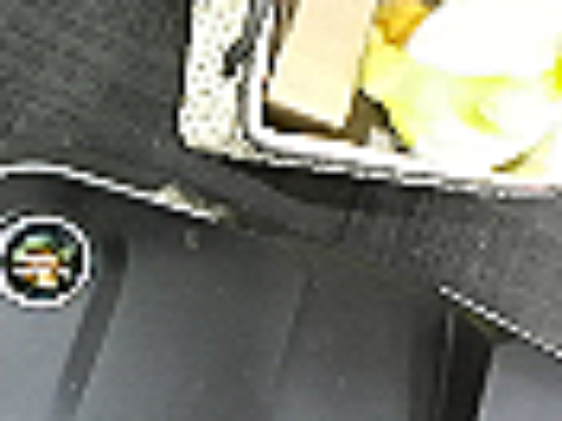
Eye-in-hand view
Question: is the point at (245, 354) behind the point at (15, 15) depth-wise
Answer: nope

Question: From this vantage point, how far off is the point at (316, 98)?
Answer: 20.2 inches

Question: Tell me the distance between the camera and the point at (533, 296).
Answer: 33.5 inches

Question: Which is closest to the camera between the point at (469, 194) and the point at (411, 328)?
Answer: the point at (411, 328)

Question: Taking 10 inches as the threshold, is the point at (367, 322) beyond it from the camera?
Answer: yep

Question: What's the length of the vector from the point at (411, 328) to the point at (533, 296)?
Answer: 17.3 inches

